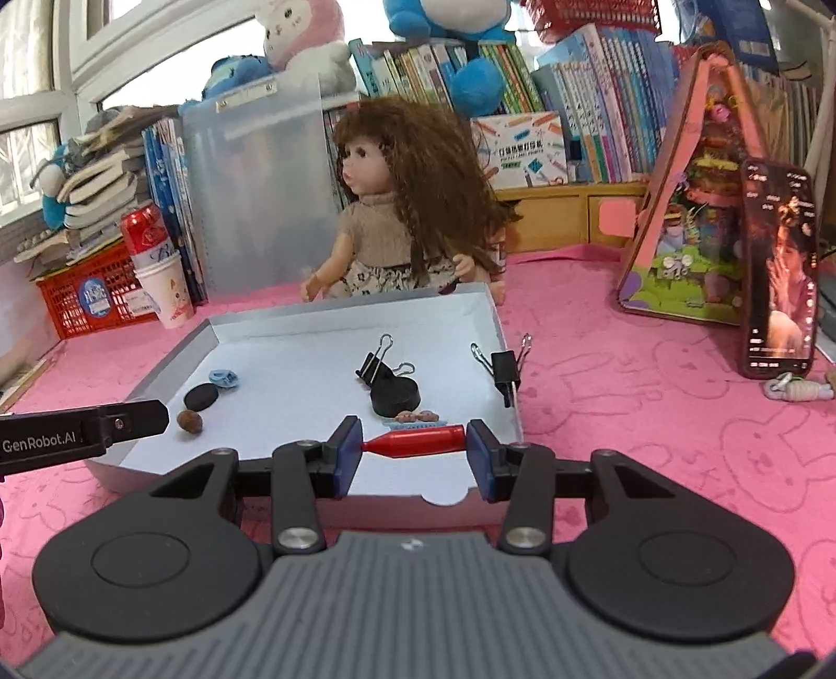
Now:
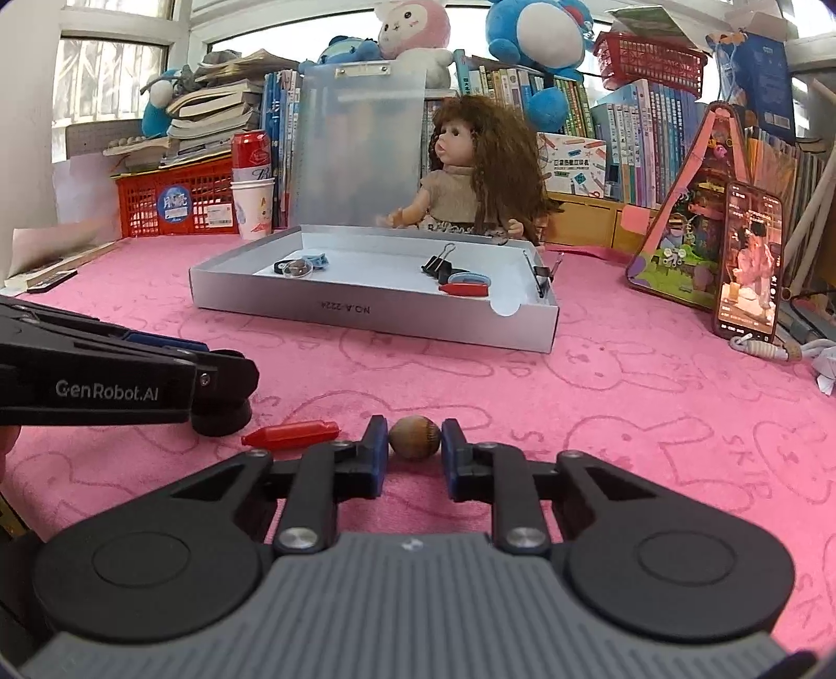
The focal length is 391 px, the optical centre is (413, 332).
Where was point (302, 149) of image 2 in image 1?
[201, 207]
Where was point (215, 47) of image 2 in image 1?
[104, 105]
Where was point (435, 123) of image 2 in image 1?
[337, 144]
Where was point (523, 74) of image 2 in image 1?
[439, 49]
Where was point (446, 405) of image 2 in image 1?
hidden
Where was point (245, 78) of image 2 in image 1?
[122, 143]
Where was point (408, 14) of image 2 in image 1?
[288, 13]
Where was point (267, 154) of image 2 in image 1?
[161, 229]
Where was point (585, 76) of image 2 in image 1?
[517, 34]
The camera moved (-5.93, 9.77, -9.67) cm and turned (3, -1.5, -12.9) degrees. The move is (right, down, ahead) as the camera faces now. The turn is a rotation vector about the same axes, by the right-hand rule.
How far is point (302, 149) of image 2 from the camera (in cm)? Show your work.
In image 1: (201, 207)
Lens distortion: too large to triangulate
Depth ≈ 60.6 cm
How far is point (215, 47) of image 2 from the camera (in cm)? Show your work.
In image 1: (104, 105)
Lens distortion: too large to triangulate
Depth ≈ 73.8 cm
